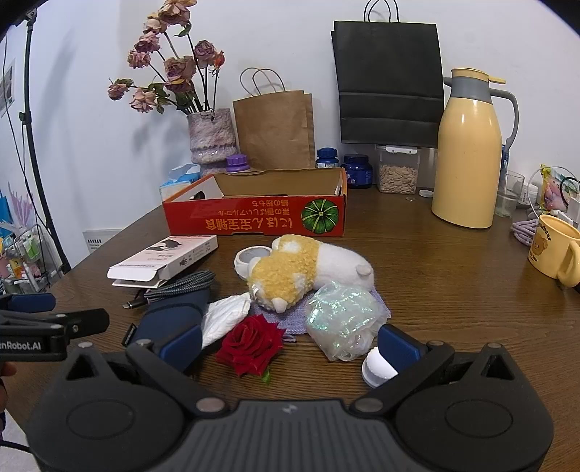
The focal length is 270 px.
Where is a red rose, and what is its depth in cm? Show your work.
Location: (248, 348)
Edge pixels: (231, 330), (271, 359)
Size in the image = sqrt((271 - 231)^2 + (359 - 330)^2) = 49 px
True size ≈ 4.0 cm
Distance from the camera = focal length * true size / size in the image = 270 * 4.0 / 49 = 22.0 cm
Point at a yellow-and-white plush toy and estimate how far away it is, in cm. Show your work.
Location: (301, 264)
Edge pixels: (247, 282), (358, 254)
Size in the image = sqrt((358 - 247)^2 + (282 - 254)^2) = 114 px
True size ≈ 12.1 cm
Distance from the camera = focal length * true size / size in the image = 270 * 12.1 / 114 = 28.7 cm
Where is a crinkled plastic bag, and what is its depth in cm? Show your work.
Location: (345, 318)
Edge pixels: (318, 345), (370, 294)
Size in the image = sqrt((370 - 318)^2 + (345 - 294)^2) = 73 px
True size ≈ 6.0 cm
Distance from the camera = focal length * true size / size in the image = 270 * 6.0 / 73 = 22.2 cm
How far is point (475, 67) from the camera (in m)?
0.47
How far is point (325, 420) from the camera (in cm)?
5.1
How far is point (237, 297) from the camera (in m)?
0.25
